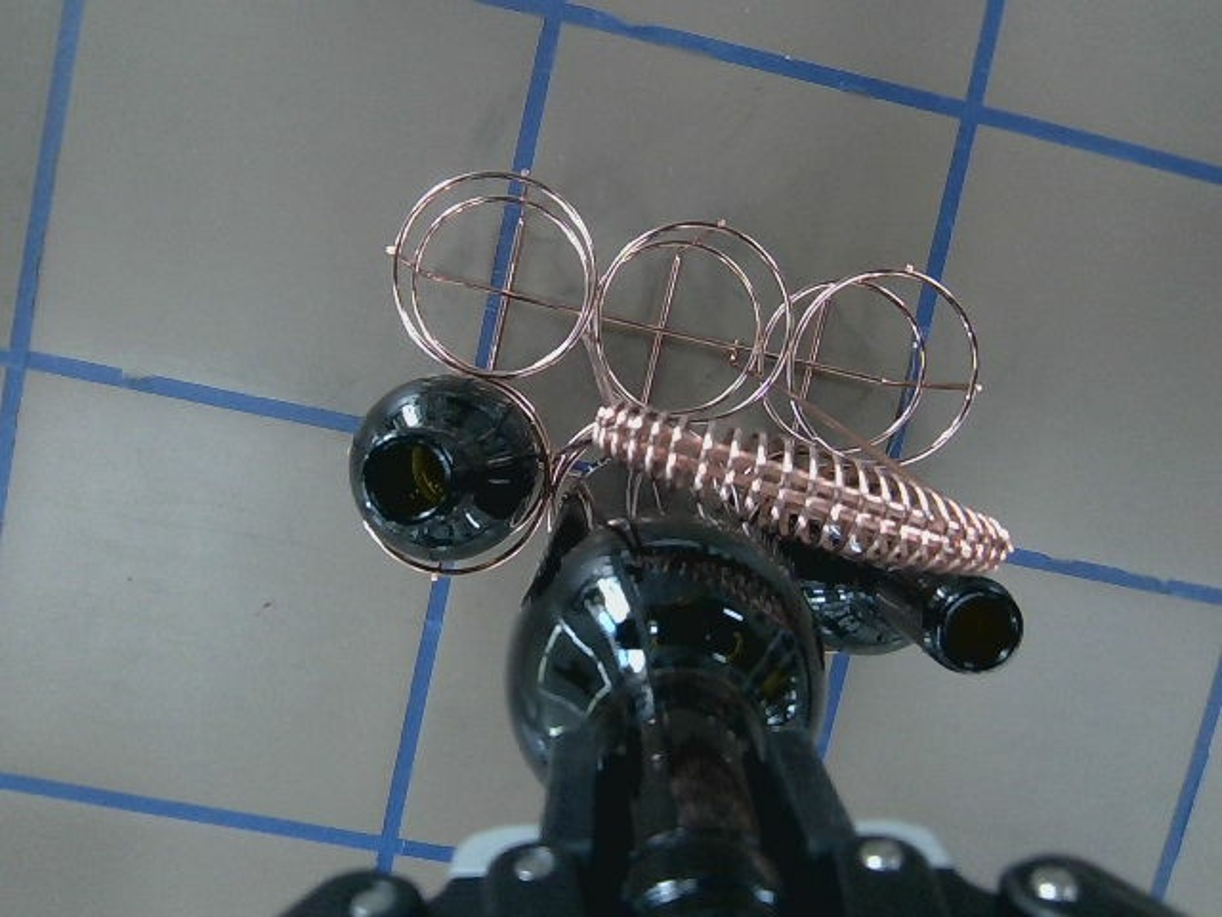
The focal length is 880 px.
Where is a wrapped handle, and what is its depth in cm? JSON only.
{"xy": [804, 491], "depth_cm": 17.9}
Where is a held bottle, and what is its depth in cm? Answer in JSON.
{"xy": [671, 642], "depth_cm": 17.3}
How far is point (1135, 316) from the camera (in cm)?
50.9
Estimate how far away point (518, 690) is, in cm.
19.6
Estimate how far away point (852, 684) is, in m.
0.524
